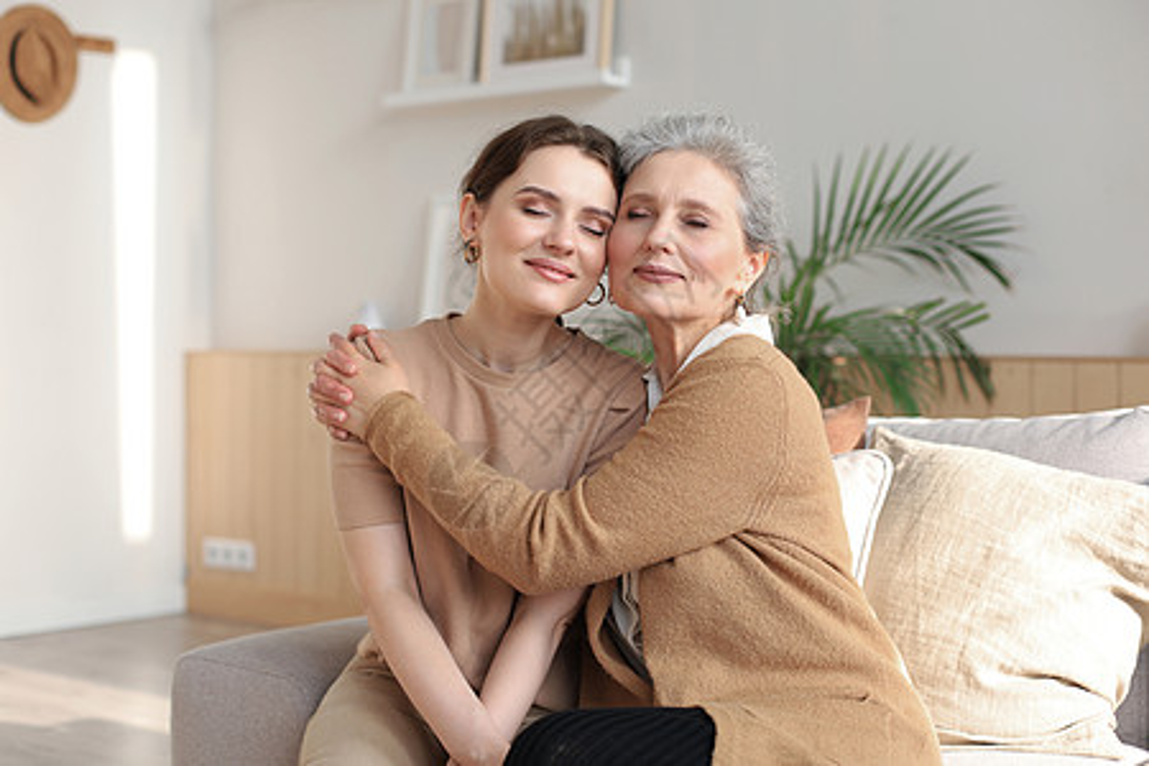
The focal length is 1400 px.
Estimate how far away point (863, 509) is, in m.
1.947
